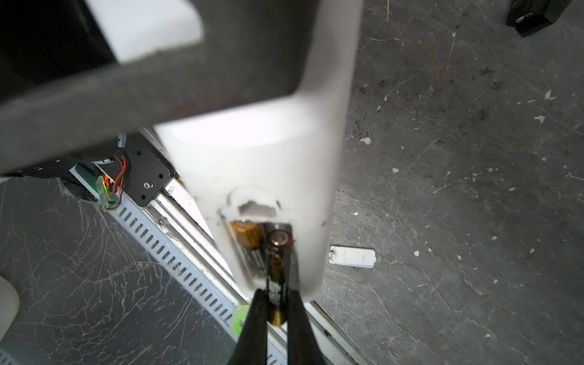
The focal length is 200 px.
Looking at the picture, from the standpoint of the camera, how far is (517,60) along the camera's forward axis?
0.763ft

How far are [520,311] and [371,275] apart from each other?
207mm

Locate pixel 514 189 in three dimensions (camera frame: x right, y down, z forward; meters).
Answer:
(0.295, 0.007, 0.256)

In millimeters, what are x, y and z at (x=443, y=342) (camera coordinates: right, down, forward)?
(240, 218, 298)

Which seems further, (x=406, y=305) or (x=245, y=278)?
(x=406, y=305)

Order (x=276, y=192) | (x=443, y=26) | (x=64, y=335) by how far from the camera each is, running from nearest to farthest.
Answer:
(x=276, y=192)
(x=443, y=26)
(x=64, y=335)

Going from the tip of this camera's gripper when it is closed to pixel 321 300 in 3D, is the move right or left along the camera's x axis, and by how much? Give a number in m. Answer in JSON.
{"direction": "right", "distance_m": 0.064}

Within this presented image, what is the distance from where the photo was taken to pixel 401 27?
23.6 cm

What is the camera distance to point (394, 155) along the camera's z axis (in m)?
0.26

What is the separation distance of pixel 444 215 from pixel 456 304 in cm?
12.5

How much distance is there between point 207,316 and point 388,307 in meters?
0.27

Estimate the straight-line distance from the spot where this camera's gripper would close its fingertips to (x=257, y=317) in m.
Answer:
0.02

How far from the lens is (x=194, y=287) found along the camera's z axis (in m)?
0.31

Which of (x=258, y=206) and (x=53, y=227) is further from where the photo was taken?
(x=53, y=227)

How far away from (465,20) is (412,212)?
21.4 centimetres

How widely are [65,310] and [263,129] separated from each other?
500mm

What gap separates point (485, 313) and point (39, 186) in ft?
2.19

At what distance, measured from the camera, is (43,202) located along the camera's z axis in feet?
1.01

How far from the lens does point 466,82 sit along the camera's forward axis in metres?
0.24

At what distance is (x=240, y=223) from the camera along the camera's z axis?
0.07 metres

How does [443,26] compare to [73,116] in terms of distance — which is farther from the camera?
[443,26]

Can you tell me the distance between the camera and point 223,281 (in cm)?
30.6

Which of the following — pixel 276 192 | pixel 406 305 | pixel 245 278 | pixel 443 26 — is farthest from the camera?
pixel 406 305

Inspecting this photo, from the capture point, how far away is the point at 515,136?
24.6 centimetres

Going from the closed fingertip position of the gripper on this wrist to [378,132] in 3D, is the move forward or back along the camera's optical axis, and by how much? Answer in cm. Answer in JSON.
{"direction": "forward", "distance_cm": 16.2}

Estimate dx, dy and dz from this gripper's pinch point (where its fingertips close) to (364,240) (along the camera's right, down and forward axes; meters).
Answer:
(0.119, 0.024, 0.187)

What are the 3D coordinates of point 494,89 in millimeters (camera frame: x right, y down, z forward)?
(252, -103, 239)
